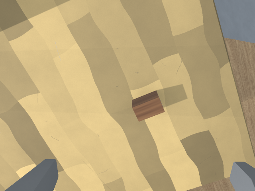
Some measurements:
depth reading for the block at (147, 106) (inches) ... 8.7
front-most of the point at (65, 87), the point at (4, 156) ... point at (65, 87)
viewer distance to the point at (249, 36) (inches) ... 29.3
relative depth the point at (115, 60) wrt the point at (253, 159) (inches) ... -2.0
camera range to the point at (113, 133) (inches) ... 10.3
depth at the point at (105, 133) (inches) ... 10.3
